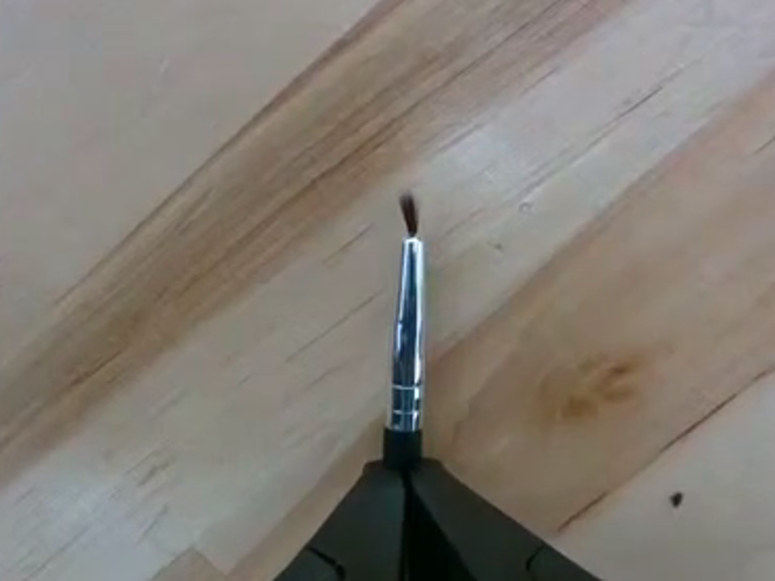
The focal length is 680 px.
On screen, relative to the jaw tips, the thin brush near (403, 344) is higher.
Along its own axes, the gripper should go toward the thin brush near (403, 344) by 0.000 m to the left and 0.023 m up.
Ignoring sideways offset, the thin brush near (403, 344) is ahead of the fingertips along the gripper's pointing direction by 0.005 m.
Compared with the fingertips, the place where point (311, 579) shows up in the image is lower.
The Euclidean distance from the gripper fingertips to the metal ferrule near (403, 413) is 0.012 m.
